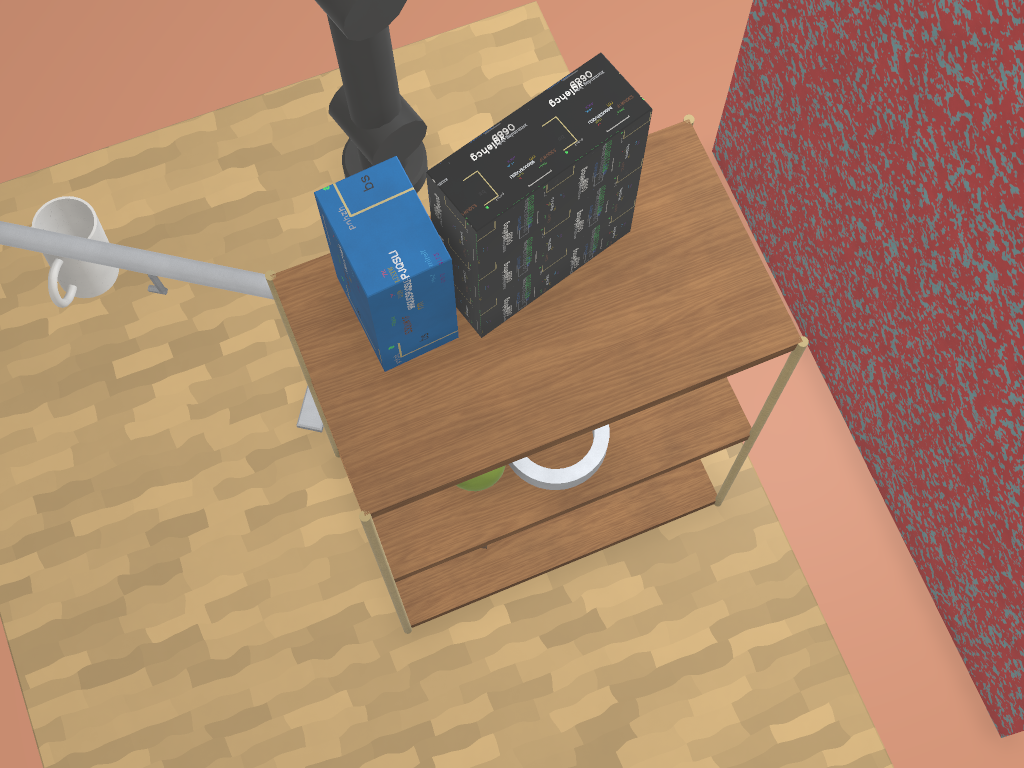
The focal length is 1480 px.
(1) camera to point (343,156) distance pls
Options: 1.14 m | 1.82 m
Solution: 1.82 m
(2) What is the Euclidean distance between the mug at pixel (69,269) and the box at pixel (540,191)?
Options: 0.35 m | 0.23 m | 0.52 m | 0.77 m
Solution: 0.77 m
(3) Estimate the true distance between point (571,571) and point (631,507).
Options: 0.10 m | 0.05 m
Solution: 0.10 m
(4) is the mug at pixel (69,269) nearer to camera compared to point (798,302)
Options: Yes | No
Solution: Yes
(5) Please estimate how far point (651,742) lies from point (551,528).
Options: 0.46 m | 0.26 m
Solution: 0.26 m
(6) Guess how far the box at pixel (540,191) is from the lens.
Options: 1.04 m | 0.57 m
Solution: 1.04 m
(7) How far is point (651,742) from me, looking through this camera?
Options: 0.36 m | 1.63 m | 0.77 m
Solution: 1.63 m
